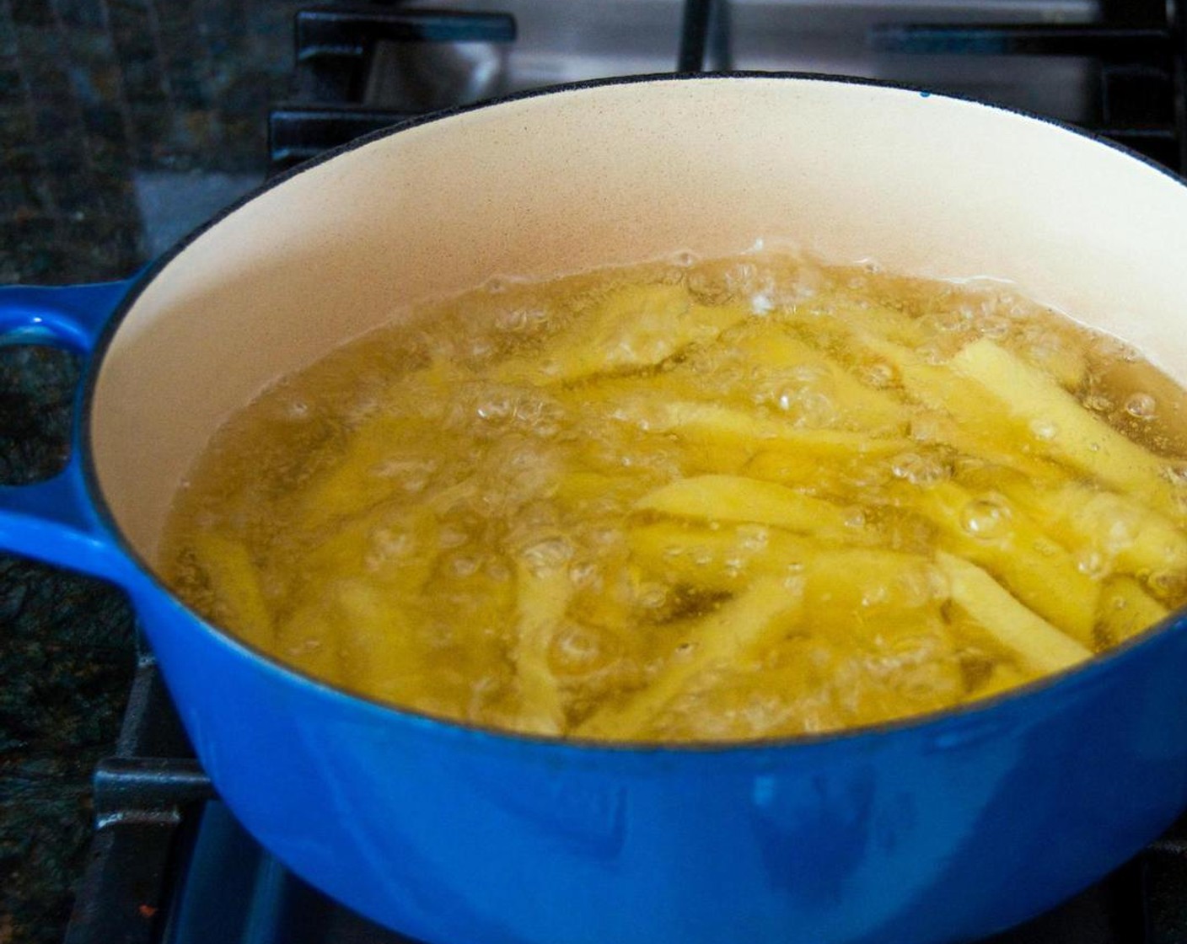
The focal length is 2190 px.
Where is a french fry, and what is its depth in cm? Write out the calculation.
Pixel: (749, 433)
Edges: (619, 415), (908, 446)
Size in pixels = √((908 − 619)² + (446 − 415)²) = 291 px
Physical size ≈ 7.0 cm
Distance = focal length × physical size ÷ size in pixels = 2190 × 7.0 ÷ 291 = 52.7 cm
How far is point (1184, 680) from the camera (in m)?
0.415
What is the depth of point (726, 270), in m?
0.601
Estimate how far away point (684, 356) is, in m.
0.566
